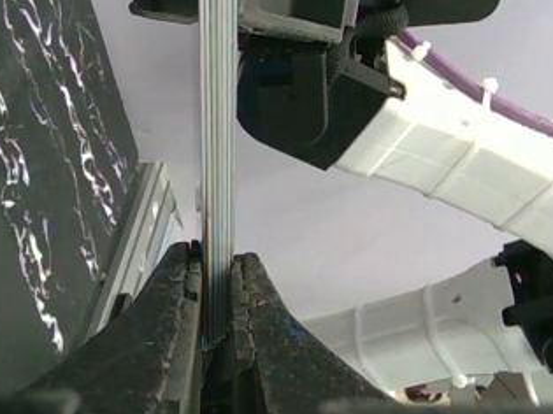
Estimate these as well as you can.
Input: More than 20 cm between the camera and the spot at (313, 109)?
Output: Yep
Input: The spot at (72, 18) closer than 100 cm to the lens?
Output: Yep
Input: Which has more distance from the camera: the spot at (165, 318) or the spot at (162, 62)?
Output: The spot at (162, 62)
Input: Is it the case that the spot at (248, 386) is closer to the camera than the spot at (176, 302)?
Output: Yep
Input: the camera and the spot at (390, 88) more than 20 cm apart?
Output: Yep
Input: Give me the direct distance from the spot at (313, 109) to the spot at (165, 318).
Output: 25.2 cm
